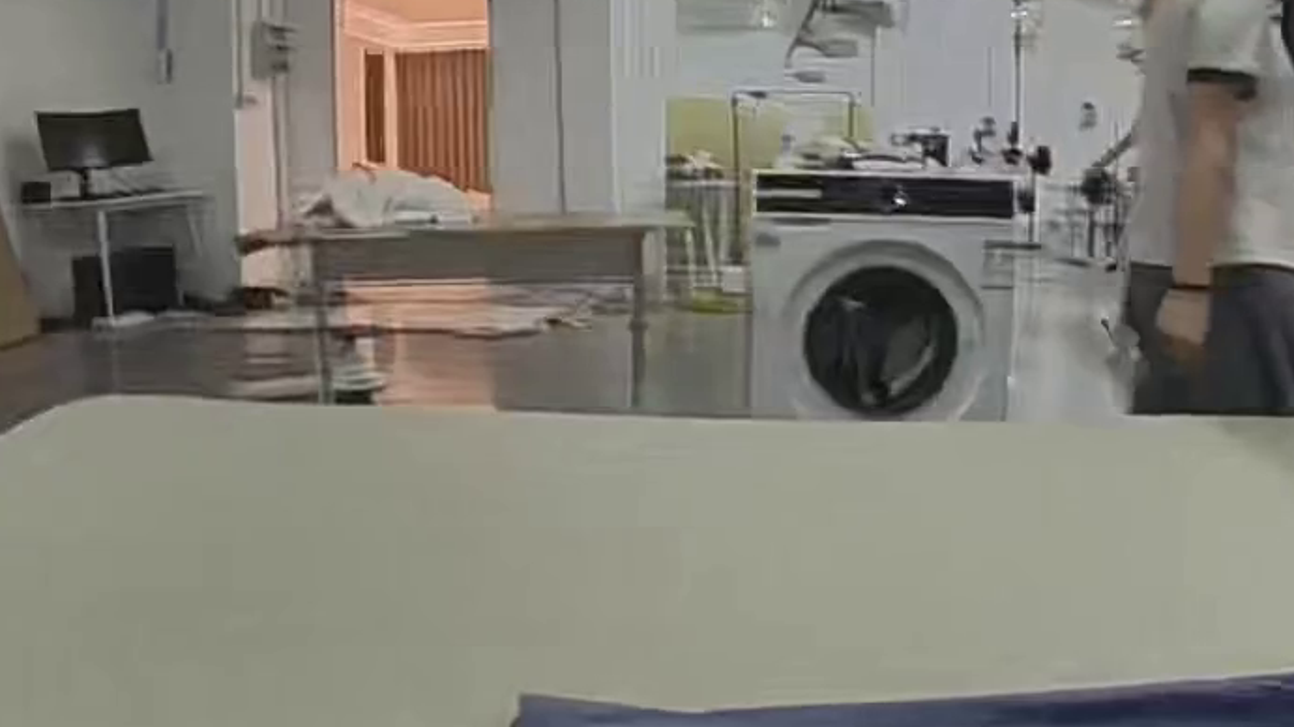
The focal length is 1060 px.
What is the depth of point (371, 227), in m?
2.308
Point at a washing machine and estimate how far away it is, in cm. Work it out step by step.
Position in the image: (877, 272)
Endpoints: (751, 291), (1015, 295)
Apparent size = sqrt((1015 - 751)**2 + (295 - 291)**2) = 264 px
Actual size ~ 59.9 cm
Depth = focal length * actual size / apparent size = 1060 * 59.9 / 264 = 240.5 cm
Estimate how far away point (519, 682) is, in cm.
59.8
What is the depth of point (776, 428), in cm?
117.9
